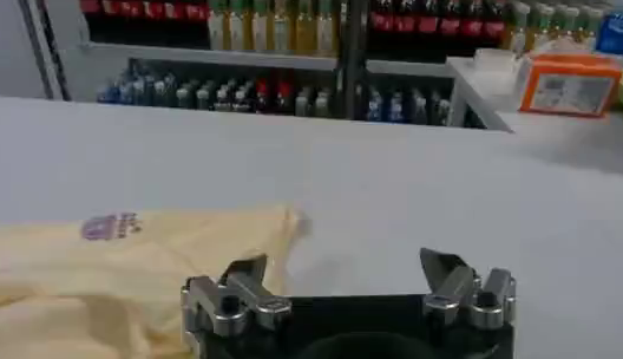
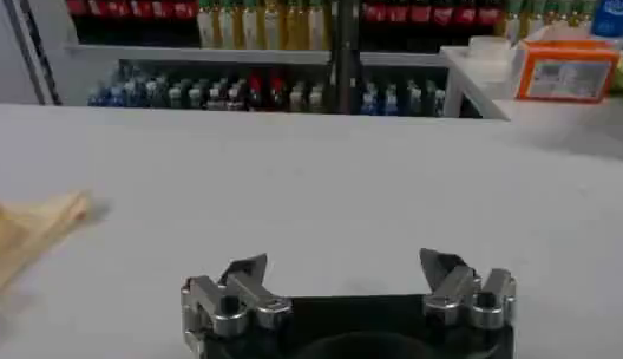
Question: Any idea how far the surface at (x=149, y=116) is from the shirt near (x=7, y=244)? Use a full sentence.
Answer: The real-world distance between the surface at (x=149, y=116) and the shirt near (x=7, y=244) is approximately 30.4 cm.

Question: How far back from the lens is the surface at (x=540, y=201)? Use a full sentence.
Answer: In this image, the depth of the surface at (x=540, y=201) is roughly 39.0 cm.

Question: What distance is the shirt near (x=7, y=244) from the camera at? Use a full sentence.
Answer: In this image, the depth of the shirt near (x=7, y=244) is roughly 33.5 cm.

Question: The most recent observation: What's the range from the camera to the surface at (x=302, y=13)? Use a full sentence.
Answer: Looking through the camera, the surface at (x=302, y=13) is about 124.3 cm away.

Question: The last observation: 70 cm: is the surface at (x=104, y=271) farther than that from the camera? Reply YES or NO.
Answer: NO

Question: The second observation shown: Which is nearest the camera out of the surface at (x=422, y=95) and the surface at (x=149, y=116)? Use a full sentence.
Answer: The surface at (x=422, y=95) and the surface at (x=149, y=116) differ in depth, and the closer of them is the surface at (x=149, y=116).

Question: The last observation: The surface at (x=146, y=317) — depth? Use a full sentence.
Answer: Seen from the camera, the surface at (x=146, y=317) lies at a depth of 27.2 cm.

